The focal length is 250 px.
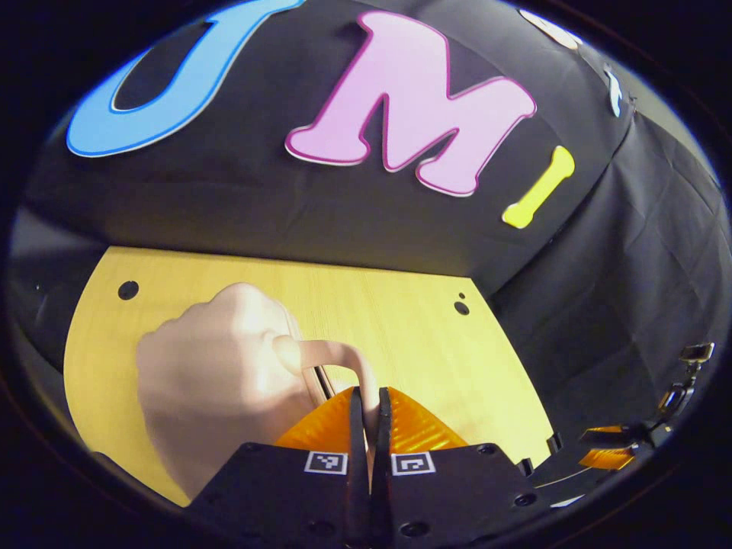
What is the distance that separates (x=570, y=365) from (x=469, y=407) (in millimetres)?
525

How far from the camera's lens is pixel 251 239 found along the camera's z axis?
441 millimetres

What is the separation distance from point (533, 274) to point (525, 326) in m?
0.246

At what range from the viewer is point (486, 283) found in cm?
82.1

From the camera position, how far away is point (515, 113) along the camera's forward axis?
0.269 meters

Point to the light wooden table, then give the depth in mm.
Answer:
[404,304], 636 mm

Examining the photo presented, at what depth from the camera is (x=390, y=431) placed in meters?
0.083

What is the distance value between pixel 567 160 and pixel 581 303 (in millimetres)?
579

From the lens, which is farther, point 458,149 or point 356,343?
point 356,343

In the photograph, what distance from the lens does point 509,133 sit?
307mm

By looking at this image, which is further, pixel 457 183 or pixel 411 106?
pixel 457 183

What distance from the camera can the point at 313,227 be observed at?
0.447m

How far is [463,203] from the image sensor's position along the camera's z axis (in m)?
0.451

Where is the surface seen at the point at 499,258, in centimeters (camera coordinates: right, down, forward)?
(40.4, -5.6, 67.5)

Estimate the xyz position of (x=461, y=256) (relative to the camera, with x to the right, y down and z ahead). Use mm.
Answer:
(256, -56, 628)

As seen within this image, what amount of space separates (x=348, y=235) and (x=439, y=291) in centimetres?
38.0

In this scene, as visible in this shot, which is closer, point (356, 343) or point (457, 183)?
point (457, 183)

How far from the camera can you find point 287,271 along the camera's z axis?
0.573 m

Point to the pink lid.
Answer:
(213,373)
